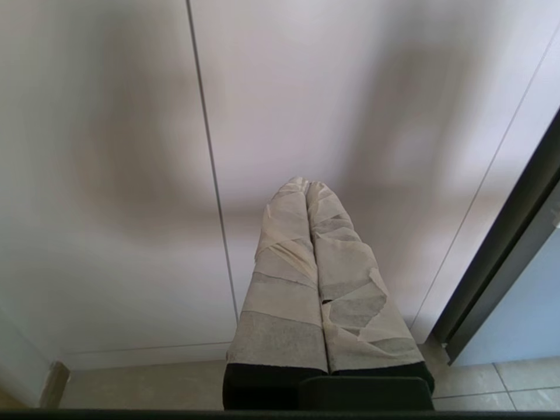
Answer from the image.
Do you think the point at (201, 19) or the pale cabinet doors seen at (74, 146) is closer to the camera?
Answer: point at (201, 19)
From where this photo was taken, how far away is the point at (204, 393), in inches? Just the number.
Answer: 39.0
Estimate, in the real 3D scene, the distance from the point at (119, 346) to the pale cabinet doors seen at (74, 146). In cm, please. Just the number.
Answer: 61.7
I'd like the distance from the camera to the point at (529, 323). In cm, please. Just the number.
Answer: 91.4
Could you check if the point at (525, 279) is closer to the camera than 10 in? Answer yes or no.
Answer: No.
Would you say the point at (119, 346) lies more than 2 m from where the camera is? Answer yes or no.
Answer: No.
